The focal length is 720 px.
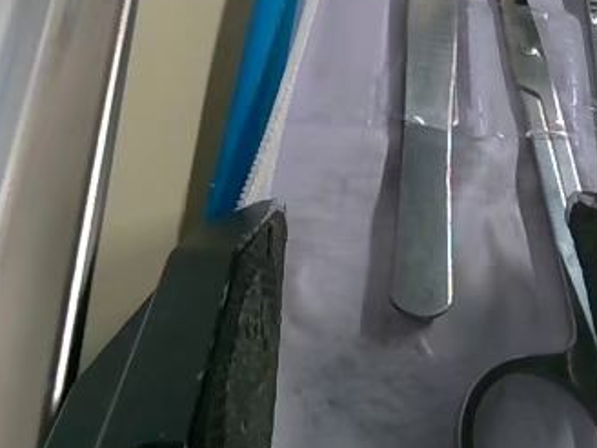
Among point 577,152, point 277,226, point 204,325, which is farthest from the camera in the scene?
point 577,152

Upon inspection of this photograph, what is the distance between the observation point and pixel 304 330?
105 mm

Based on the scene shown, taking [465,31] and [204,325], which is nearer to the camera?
[204,325]

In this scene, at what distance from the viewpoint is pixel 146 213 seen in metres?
0.117

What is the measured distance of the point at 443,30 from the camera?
13.0 cm

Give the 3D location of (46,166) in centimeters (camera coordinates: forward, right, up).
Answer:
(9.0, -3.1, 0.7)

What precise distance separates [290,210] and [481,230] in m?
0.030

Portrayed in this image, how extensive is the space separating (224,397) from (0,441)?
26 millimetres

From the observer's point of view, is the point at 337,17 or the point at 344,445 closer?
the point at 344,445

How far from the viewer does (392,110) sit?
12.2cm

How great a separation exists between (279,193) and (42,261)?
0.131 feet

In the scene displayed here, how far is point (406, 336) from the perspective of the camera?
0.343 ft

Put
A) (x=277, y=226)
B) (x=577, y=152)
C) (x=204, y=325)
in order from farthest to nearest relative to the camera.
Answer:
(x=577, y=152), (x=277, y=226), (x=204, y=325)

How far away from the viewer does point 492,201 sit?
115 millimetres

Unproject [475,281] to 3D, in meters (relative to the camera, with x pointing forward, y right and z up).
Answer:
(0.109, 0.027, -0.009)

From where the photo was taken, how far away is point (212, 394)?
64 millimetres

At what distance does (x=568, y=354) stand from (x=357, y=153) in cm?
4.5

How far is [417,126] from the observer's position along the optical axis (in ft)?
0.393

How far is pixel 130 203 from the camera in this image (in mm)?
118

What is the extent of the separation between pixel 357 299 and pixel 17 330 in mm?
47

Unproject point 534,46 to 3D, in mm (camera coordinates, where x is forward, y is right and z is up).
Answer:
(130, 45, 34)

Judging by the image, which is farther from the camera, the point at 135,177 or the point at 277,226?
the point at 135,177

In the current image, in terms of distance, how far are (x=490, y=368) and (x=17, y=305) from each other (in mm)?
62
